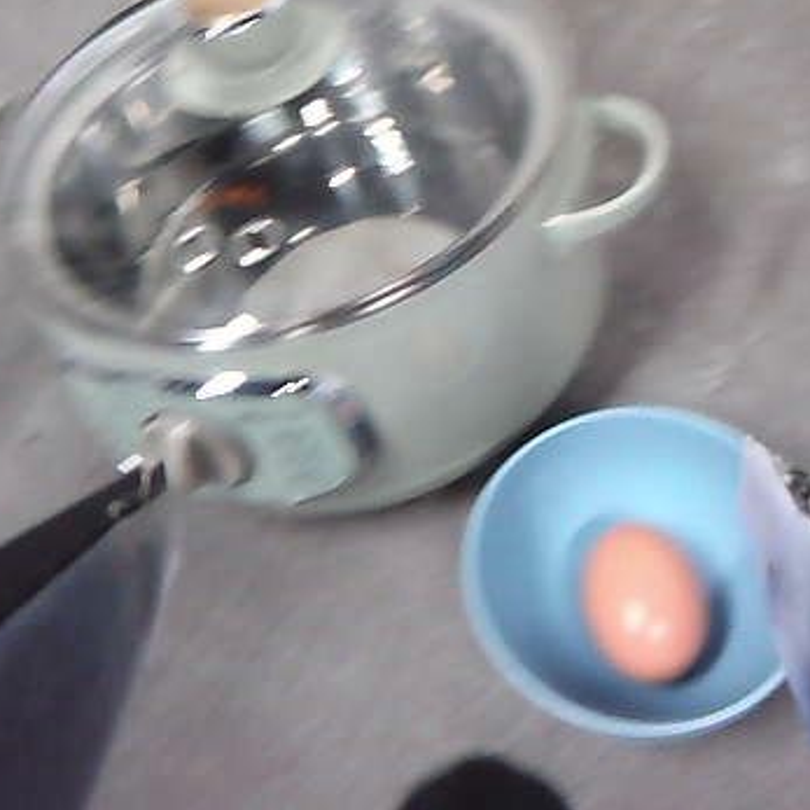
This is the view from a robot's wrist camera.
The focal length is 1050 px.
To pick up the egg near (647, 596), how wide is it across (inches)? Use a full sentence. The estimated width of the egg near (647, 596) is 1.8 in.
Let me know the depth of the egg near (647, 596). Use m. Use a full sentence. From the lens, the egg near (647, 596) is about 0.369 m away.
